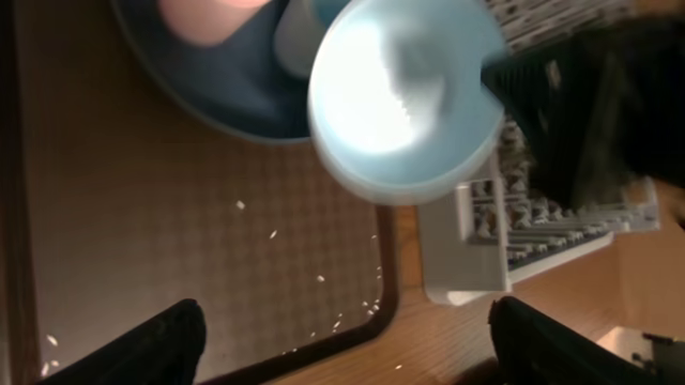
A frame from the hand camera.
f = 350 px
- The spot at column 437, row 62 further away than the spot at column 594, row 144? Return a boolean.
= True
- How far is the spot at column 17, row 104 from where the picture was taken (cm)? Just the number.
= 20.9
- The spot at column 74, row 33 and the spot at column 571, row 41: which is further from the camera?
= spot at column 74, row 33
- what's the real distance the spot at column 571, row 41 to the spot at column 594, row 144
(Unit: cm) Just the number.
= 4.8
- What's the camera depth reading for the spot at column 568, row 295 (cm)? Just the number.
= 60.7
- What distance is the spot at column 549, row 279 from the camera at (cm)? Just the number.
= 57.0
